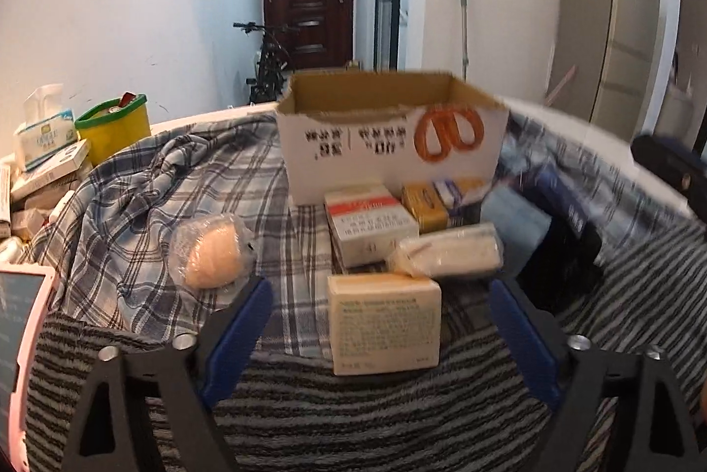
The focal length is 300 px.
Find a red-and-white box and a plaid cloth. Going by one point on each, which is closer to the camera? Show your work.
Red-and-white box: pixel (370, 223), depth ≈ 21.5 cm
Plaid cloth: pixel (151, 203), depth ≈ 25.6 cm
Compare the depths: 21.5 < 25.6
Closer: red-and-white box
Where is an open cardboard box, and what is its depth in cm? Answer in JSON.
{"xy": [392, 149], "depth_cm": 26.6}
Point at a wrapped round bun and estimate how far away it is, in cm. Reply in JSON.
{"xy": [212, 255], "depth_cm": 18.1}
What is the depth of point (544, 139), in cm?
38.5
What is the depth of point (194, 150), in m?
0.347
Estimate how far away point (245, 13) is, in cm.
234.2
